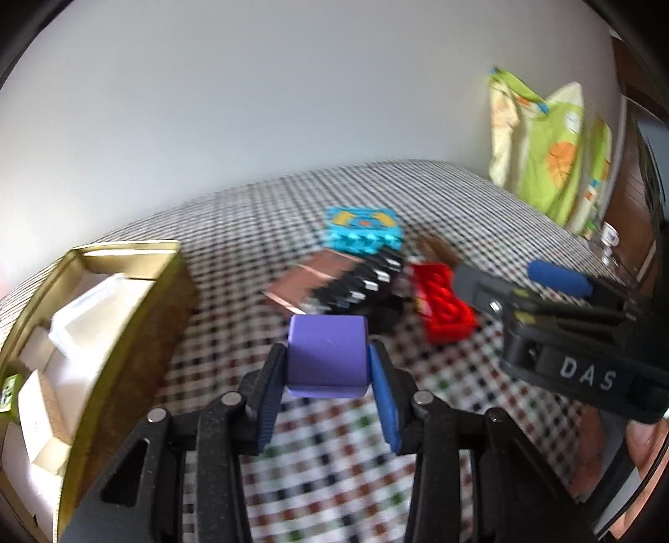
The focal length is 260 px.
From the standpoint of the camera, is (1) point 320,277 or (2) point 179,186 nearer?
(1) point 320,277

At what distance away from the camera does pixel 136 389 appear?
4.48 inches

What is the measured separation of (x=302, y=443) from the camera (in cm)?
11.5

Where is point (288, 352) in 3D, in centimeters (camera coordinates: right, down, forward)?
(-1.8, 3.1, 11.8)

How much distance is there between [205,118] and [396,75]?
0.35 m

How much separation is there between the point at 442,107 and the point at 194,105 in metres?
0.49

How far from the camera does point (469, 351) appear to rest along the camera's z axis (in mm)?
152

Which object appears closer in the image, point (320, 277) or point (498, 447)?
point (498, 447)

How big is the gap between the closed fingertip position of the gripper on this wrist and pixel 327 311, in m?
0.02

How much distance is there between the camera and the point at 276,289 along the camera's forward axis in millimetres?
179

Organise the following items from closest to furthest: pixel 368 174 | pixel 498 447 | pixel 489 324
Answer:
pixel 498 447, pixel 489 324, pixel 368 174

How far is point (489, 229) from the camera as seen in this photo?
27.6 centimetres

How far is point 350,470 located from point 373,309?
9.6 cm

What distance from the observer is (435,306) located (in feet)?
0.52

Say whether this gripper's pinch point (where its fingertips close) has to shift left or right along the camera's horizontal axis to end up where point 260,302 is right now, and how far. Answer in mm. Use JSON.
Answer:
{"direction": "left", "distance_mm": 51}

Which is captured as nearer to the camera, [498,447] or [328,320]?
[498,447]

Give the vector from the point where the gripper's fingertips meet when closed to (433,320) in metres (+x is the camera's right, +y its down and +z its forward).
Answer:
(0.066, -0.013, 0.019)

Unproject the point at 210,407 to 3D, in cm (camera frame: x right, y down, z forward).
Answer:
(-3.7, 3.8, 7.0)

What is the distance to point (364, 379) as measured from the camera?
0.360 ft

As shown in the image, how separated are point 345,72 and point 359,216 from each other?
12.28 inches

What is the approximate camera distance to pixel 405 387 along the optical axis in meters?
0.09

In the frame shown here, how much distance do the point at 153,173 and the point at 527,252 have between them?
0.55 metres

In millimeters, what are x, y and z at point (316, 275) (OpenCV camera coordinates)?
(-8, -8, 187)

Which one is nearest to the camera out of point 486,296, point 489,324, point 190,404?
point 486,296

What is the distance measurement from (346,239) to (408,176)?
0.28 meters

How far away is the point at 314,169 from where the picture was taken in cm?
42.9

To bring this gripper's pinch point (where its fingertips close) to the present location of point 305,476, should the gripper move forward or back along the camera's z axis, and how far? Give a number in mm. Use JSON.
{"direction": "back", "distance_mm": 29}
